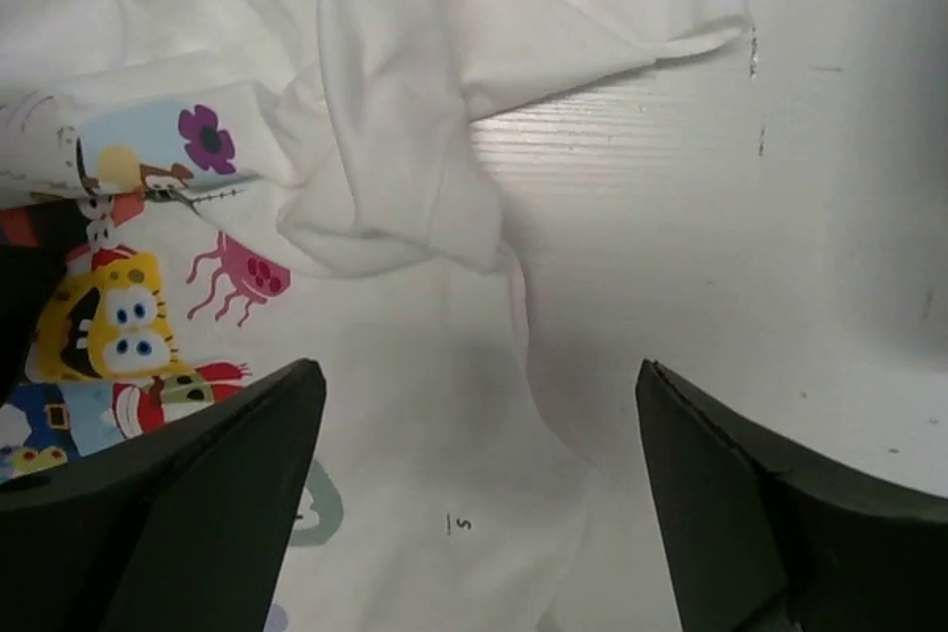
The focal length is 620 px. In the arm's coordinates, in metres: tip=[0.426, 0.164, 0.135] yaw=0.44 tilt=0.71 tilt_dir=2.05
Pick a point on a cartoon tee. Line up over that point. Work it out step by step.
Cartoon tee: at (397, 155)
Spot straight below the gripper: (501, 296)
Gap right in the picture ≈ -0.043 m
Gap up in the picture ≈ 0.058 m
Picture right, in the arm's axes = (cos(yaw), sin(yaw)) = (cos(0.44), sin(0.44)) = (0.905, 0.426)
Picture up, in the arm's axes = (-sin(yaw), cos(yaw)) = (-0.426, 0.905)
Move = gap right × picture right + gap up × picture up = -0.043 × (0.905, 0.426) + 0.058 × (-0.426, 0.905) = (-0.064, 0.034) m
Goal = tip + move = (0.426, 0.164) + (-0.064, 0.034) = (0.362, 0.198) m
Length of the move = √((-0.064)² + 0.034²) = 0.072 m
Lined up to begin with (within 0.02 m)? 0.072 ≥ 0.02, so no
